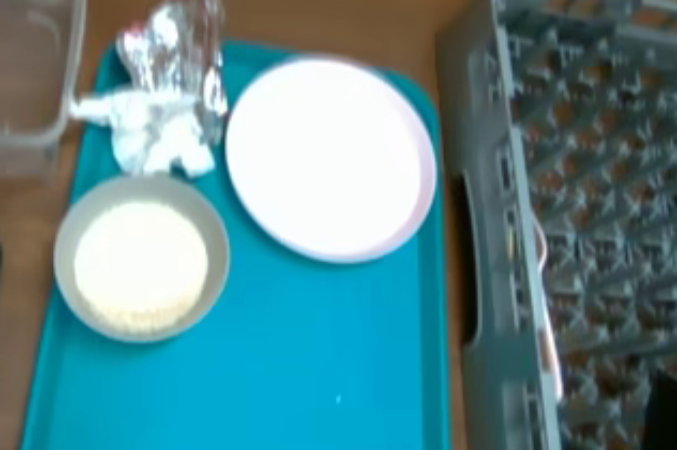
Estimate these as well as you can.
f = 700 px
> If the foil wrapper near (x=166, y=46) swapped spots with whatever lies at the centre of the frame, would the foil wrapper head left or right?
right
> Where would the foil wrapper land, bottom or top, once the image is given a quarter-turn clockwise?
top
